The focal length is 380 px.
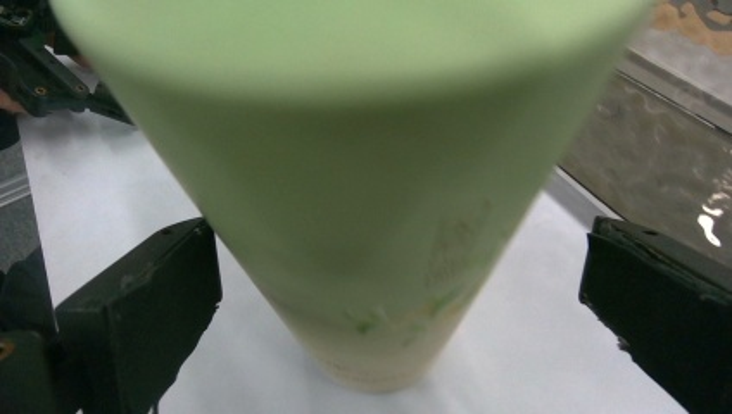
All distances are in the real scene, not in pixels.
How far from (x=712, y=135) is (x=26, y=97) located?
0.37 m

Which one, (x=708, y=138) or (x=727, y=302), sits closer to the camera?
(x=727, y=302)

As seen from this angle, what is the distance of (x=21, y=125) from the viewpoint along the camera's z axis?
0.969ft

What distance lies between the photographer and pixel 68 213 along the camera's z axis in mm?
247

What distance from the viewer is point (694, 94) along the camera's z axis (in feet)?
0.92

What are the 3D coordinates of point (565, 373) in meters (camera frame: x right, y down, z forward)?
(0.097, 0.081, 0.181)

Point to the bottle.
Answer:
[363,199]

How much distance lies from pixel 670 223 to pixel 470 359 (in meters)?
0.13

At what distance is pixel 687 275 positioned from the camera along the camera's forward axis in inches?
2.61

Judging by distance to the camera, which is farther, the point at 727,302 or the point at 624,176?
the point at 624,176

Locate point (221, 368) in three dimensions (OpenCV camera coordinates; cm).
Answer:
(-7.3, 8.2, 18.9)

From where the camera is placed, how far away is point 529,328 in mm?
193

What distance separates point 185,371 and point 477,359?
147 mm

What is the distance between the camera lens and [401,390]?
180 mm

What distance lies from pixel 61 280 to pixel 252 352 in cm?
12.9

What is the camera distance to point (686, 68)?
284mm

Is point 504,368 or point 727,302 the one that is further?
point 504,368

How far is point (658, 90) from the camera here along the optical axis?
0.28 meters
